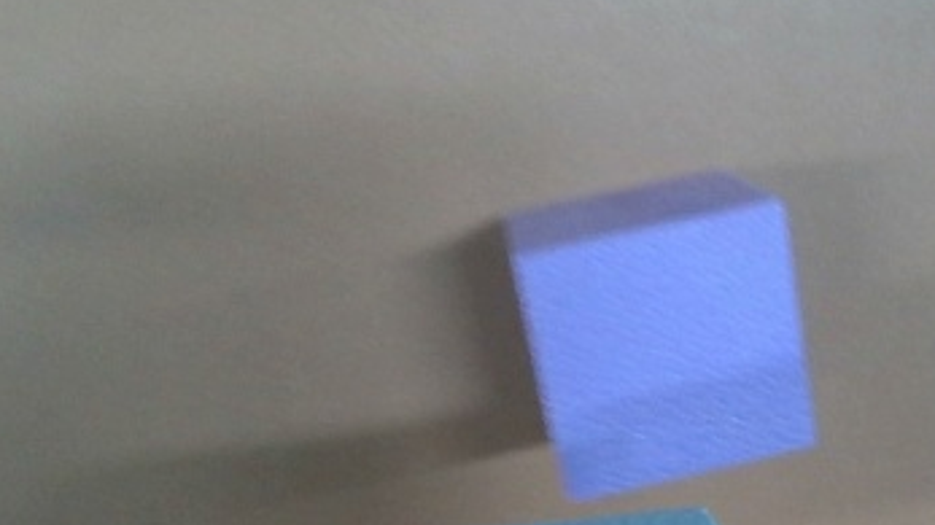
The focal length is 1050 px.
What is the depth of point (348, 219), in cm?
26.7
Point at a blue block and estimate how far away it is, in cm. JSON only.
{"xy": [658, 300], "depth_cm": 21.9}
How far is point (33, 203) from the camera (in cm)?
25.5
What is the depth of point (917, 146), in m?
0.283
